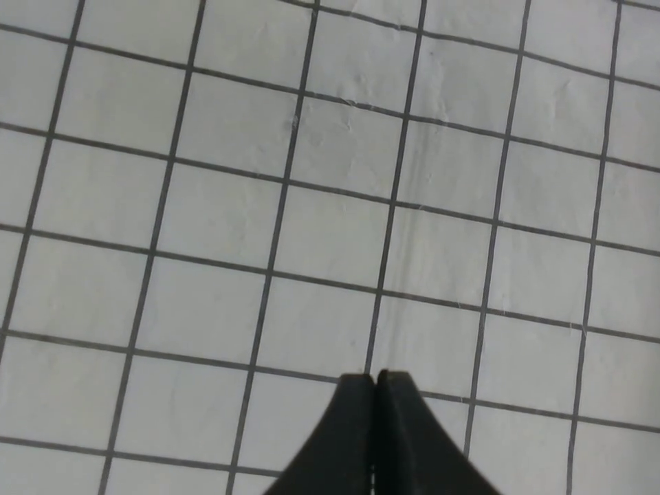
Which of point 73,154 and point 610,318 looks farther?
point 610,318

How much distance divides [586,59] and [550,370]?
5.78 inches

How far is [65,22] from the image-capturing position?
0.263m

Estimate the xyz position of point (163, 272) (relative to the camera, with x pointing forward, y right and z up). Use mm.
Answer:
(257, -68, -10)

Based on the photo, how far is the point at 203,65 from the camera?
0.268 meters

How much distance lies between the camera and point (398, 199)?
0.893ft

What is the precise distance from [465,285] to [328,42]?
0.406 ft

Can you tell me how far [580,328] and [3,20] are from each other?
0.914 ft

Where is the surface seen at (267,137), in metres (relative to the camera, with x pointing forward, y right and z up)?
(0.268, -0.027, 0.047)

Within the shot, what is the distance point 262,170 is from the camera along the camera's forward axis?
0.873 feet

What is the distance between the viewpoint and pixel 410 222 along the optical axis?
0.272 meters

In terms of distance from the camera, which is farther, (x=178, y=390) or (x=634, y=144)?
(x=634, y=144)

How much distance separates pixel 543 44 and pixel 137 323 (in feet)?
0.724

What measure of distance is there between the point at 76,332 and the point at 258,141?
0.350ft

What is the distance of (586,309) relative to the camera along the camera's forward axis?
27.8 centimetres

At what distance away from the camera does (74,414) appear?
247 mm

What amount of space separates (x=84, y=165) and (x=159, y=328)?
73 mm

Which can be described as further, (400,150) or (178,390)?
(400,150)

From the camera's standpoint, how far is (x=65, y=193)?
255mm

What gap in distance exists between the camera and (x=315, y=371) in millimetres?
261

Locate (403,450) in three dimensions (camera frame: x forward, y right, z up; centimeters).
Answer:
(8.5, 1.0, -2.8)
